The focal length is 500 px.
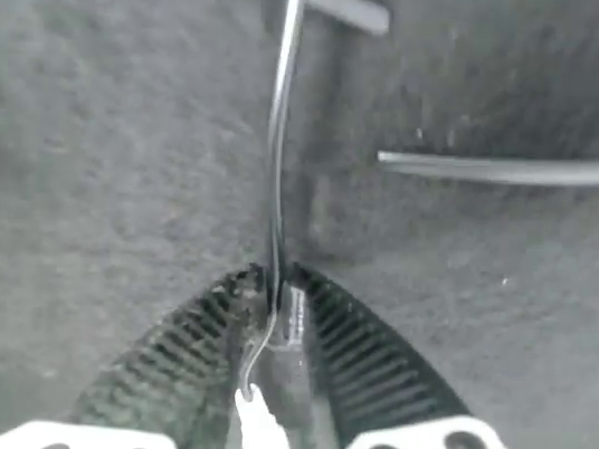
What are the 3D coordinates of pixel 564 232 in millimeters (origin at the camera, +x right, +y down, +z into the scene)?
(66, 2, 123)

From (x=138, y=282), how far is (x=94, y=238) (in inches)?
0.68

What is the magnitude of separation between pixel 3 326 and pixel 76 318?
0.023 metres

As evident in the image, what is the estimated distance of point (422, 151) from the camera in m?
0.110

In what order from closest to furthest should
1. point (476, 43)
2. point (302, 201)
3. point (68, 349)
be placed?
point (476, 43)
point (302, 201)
point (68, 349)

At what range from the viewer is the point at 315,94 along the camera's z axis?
4.06 inches

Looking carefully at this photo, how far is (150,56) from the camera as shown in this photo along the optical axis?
0.328 ft

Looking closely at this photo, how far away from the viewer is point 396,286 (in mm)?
137

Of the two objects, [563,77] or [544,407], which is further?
[544,407]

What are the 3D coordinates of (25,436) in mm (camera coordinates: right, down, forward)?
(-41, 32, 79)

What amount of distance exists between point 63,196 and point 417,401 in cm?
9.3

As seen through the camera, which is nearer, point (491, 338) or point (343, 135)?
point (343, 135)

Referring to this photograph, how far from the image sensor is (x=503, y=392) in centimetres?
16.9

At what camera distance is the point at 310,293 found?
0.391 feet

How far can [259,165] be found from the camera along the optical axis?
115 mm

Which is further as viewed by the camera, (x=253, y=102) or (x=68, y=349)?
(x=68, y=349)

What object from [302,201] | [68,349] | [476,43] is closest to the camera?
[476,43]

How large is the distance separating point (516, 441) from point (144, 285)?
0.491 feet

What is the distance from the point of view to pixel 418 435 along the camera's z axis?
7.8cm

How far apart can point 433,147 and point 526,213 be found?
31mm

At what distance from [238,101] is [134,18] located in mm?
24

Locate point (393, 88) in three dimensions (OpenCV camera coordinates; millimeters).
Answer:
(19, -28, 101)

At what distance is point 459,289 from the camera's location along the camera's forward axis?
5.41 inches
